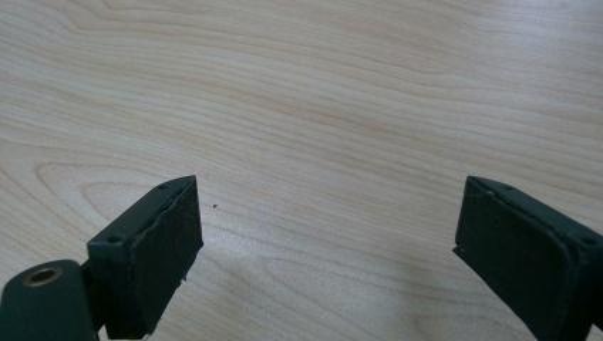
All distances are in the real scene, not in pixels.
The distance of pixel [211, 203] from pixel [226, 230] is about 15 mm.
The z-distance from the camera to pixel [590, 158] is 140 mm.
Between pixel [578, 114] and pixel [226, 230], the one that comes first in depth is pixel [226, 230].
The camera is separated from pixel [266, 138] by 149 mm.
